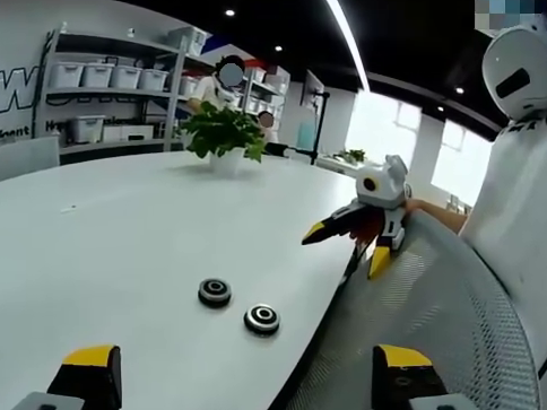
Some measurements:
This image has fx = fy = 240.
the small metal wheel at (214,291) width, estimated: 0.043 meters
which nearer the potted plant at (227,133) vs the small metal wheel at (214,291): The small metal wheel
